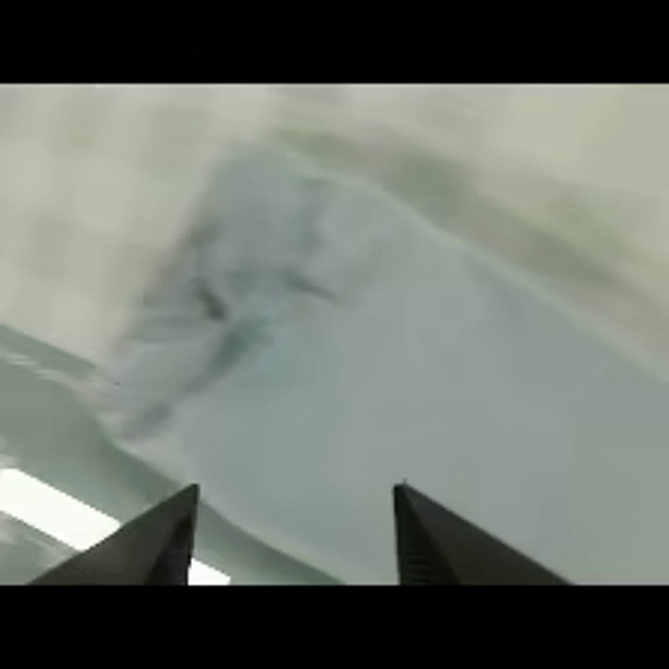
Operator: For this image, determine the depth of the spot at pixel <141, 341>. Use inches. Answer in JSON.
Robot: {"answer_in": 17.1}
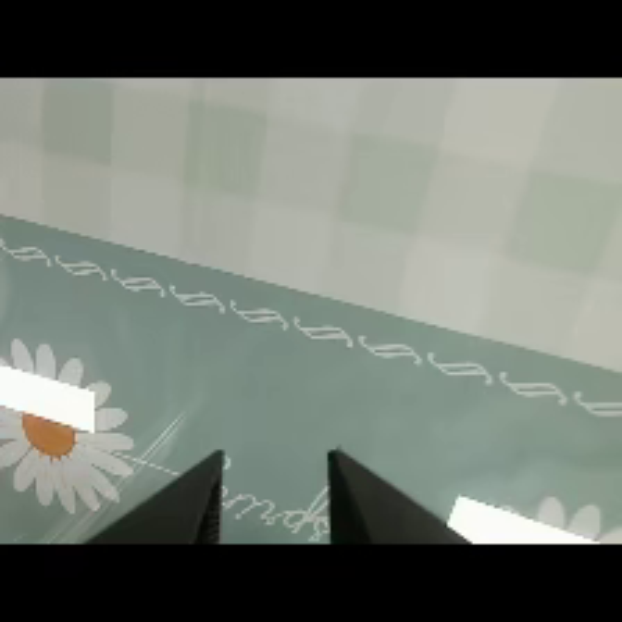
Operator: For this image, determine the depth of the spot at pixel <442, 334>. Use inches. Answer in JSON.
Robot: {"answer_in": 12.3}
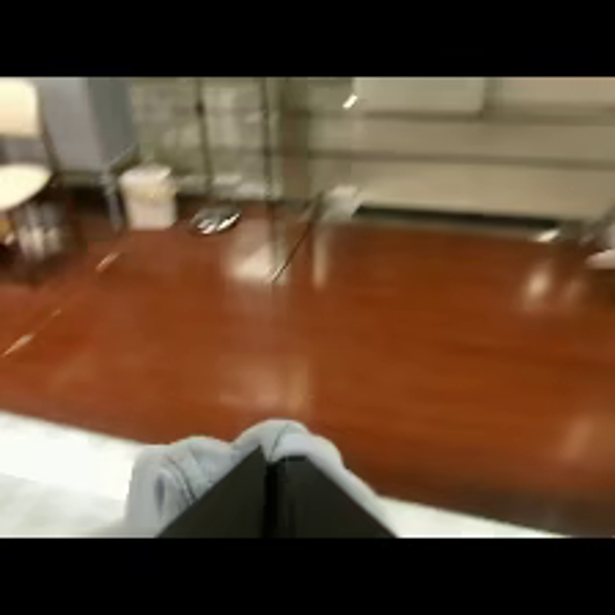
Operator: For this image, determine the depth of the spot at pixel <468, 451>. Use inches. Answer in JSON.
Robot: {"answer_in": 72.4}
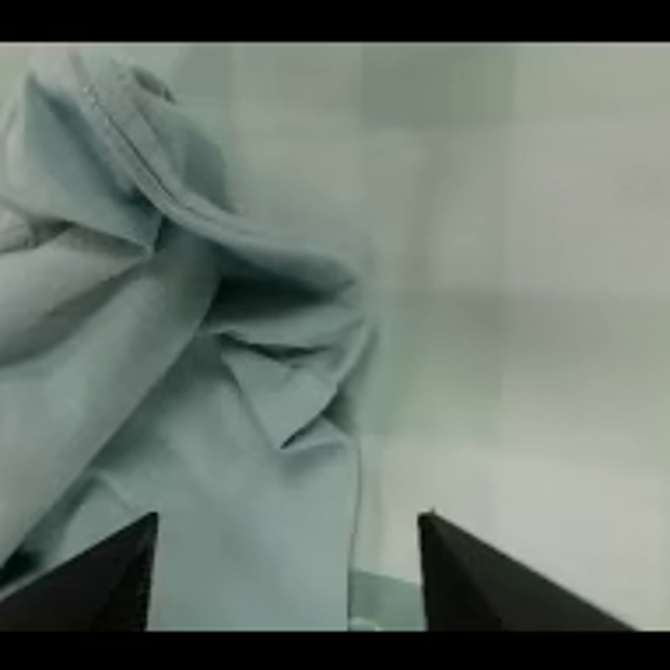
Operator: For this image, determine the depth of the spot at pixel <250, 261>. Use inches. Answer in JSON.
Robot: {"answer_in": 8.8}
